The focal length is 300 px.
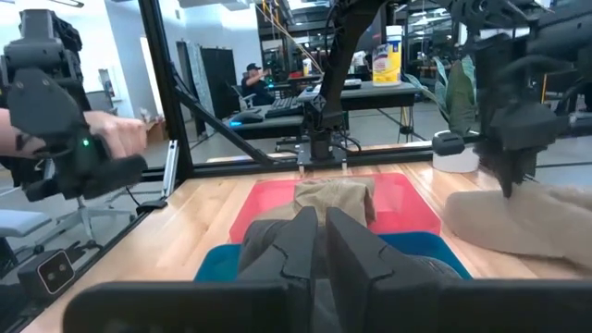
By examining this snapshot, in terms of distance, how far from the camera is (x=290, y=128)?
111.8 cm

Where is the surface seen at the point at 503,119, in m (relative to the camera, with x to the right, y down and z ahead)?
(0.261, -0.060, 0.369)

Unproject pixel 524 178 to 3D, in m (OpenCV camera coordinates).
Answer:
(0.314, 0.015, 0.403)

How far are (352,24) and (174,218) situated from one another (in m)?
0.508

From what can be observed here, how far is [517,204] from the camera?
398 millimetres

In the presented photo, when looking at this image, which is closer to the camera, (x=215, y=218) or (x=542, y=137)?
(x=542, y=137)

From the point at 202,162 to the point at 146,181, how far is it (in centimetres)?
15.7

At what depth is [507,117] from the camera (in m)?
0.366

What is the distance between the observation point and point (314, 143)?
76.4cm

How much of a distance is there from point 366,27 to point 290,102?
2.753 ft

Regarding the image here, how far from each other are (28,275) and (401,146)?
80.2cm

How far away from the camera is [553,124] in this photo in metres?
0.339

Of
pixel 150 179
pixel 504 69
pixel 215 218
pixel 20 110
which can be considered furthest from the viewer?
pixel 150 179

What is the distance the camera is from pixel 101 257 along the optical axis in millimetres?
477

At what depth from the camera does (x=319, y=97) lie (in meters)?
0.701

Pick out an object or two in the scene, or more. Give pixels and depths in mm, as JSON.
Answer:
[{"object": "table", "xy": [481, 262], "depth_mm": 374}]

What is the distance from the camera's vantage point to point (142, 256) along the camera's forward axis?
467 millimetres

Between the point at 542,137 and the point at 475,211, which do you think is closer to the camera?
the point at 542,137
